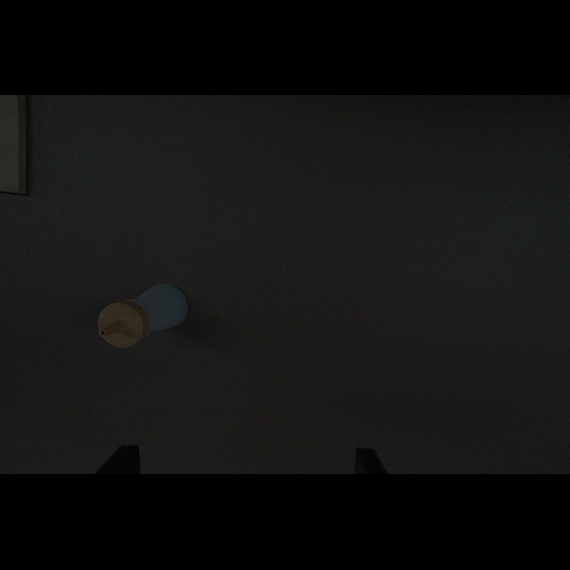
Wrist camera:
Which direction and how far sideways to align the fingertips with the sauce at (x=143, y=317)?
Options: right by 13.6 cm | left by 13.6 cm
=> left by 13.6 cm
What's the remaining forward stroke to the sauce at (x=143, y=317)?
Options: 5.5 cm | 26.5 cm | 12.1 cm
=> 26.5 cm
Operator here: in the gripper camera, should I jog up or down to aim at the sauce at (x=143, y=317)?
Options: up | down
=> up
